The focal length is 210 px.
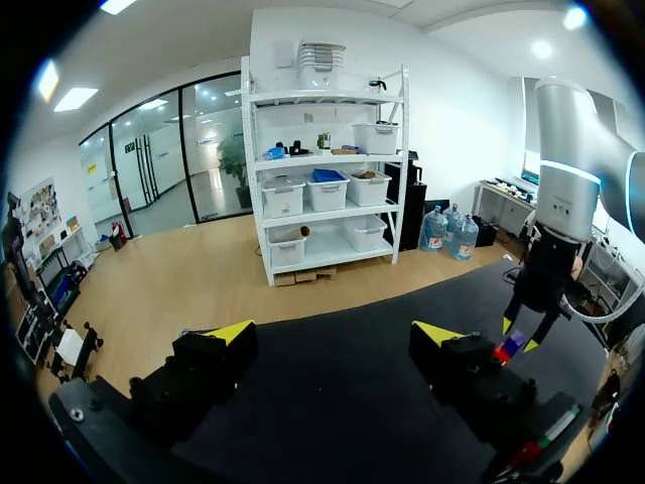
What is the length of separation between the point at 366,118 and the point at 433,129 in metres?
0.763

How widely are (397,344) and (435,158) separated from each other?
2.126m

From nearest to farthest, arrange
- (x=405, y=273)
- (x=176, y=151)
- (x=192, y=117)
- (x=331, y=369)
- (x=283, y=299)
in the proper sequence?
(x=331, y=369) → (x=283, y=299) → (x=405, y=273) → (x=192, y=117) → (x=176, y=151)

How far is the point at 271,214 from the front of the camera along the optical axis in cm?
141.9

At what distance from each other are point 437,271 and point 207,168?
3.019 m

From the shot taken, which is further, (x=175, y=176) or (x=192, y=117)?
(x=175, y=176)

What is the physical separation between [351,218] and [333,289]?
63.6cm

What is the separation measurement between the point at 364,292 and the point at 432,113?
1896 millimetres

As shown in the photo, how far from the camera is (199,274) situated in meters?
1.726

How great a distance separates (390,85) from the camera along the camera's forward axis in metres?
1.443

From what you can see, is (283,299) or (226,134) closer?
(283,299)

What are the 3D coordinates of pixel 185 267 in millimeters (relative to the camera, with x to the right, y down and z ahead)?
(-1504, 219, 1803)

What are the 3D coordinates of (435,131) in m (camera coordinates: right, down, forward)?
(1.076, -1.193, 1.783)

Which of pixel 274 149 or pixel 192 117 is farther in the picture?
pixel 192 117

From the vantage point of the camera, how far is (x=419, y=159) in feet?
6.237

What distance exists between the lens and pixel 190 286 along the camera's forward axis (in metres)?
1.567

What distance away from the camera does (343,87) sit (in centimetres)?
134.0

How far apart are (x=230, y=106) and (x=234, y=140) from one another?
48.6 cm

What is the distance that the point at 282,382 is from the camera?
0.335 metres

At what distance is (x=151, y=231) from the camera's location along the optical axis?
8.165ft

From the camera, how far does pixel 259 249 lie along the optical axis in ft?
6.959

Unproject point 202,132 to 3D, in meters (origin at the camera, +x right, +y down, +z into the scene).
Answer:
(-1.709, -1.494, 2.107)

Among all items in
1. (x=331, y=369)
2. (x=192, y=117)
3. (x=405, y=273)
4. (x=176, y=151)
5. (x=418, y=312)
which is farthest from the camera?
(x=176, y=151)
